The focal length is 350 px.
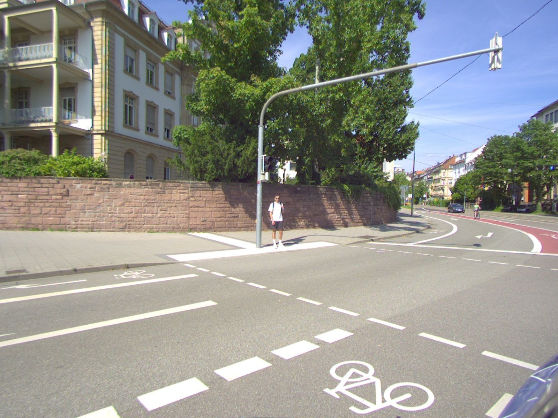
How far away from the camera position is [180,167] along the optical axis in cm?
1569

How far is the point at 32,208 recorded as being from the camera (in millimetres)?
14025

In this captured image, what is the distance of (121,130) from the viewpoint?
91.2 ft

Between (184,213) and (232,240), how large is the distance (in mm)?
3424

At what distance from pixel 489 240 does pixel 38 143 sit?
31672mm

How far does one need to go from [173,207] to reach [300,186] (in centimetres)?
681

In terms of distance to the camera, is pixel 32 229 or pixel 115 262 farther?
pixel 32 229

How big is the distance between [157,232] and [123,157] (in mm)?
16107

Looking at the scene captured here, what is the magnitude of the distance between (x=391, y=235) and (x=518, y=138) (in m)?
56.2

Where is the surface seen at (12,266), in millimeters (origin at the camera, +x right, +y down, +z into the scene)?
(-5850, 1224, 7355)

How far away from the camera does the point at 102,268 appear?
7.84 m

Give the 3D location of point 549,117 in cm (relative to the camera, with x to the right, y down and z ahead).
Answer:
(5183, -1685, 6869)

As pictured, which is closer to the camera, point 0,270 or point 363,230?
point 0,270

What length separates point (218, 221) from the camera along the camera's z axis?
1641 centimetres

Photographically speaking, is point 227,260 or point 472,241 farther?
point 472,241

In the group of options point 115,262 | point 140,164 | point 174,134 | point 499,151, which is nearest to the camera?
point 115,262

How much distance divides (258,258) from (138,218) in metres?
7.55

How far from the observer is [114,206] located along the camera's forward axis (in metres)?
14.8

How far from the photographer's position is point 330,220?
2028 centimetres

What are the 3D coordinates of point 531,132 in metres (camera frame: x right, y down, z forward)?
(43.17, -12.57, 61.21)

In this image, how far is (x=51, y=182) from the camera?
1406cm

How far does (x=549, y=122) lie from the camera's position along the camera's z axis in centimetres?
5864

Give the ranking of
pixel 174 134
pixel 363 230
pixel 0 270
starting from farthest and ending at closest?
pixel 363 230 > pixel 174 134 > pixel 0 270
